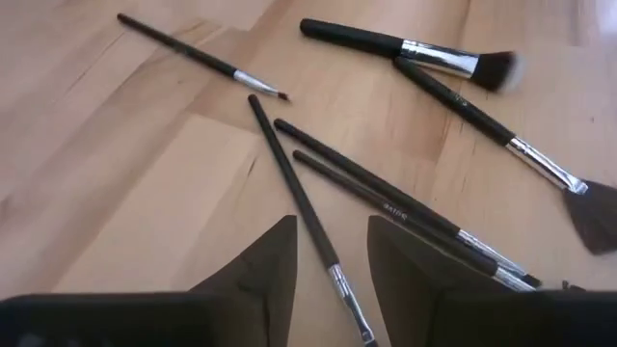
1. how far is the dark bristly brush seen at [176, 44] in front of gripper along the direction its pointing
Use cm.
12.0 cm in the pointing direction.
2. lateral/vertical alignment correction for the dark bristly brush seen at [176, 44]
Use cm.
9.4 cm to the left and 6.4 cm up.
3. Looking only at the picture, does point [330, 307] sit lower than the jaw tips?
Yes.
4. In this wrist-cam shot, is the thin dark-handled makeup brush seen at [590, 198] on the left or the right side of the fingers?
It's right for the thin dark-handled makeup brush seen at [590, 198].
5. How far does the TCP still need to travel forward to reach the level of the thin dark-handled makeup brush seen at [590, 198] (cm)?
Estimated 4.0 cm.
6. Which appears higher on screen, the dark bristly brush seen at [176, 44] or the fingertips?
The dark bristly brush seen at [176, 44] is higher in the photo.
